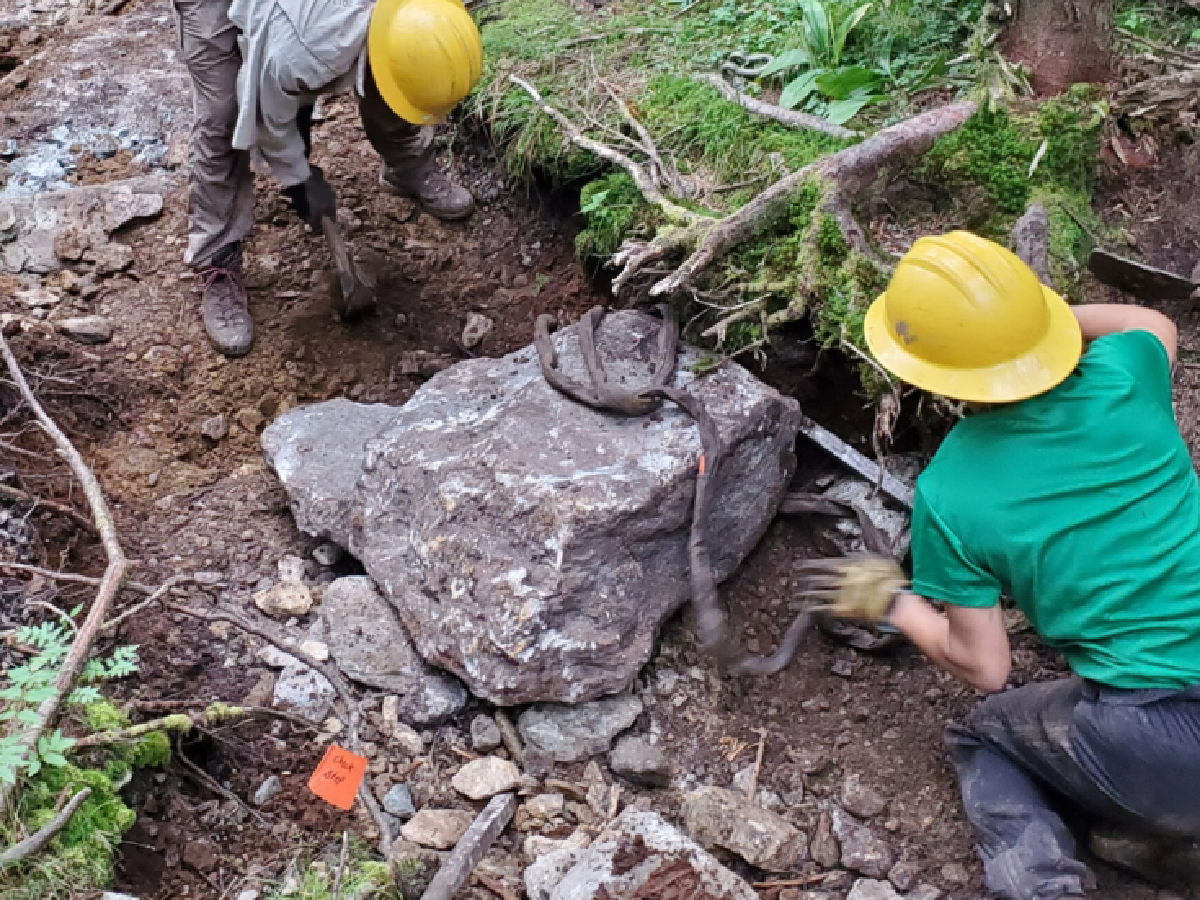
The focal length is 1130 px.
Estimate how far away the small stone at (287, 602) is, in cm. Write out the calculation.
Edges: (252, 601), (313, 597)
True span: about 14.7 cm
Span in pixels = sqrt((313 - 252)^2 + (601 - 597)^2) = 61 px
Distance = focal length * true span / span in pixels = 1130 * 14.7 / 61 = 272.3 cm
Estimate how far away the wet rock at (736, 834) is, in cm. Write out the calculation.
Edges: (682, 804), (804, 852)
True span: about 25.7 cm
Span in pixels = sqrt((804 - 682)^2 + (852 - 804)^2) = 131 px
Distance = focal length * true span / span in pixels = 1130 * 25.7 / 131 = 221.7 cm
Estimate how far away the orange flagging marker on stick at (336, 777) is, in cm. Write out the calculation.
Edges: (348, 751), (326, 802)
True span: about 11.1 cm
Span in pixels = sqrt((348 - 326)^2 + (802 - 751)^2) = 56 px
Distance = focal length * true span / span in pixels = 1130 * 11.1 / 56 = 224.0 cm
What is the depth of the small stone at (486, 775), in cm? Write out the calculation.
Edges: (453, 788), (515, 766)
True span: about 13.8 cm
Span in pixels = sqrt((515 - 453)^2 + (788 - 766)^2) = 66 px
Distance = focal length * true span / span in pixels = 1130 * 13.8 / 66 = 236.3 cm
